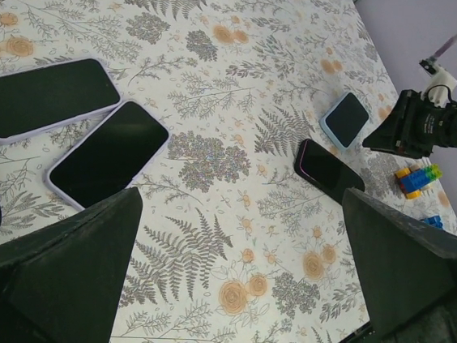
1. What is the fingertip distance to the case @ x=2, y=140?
31.7 cm
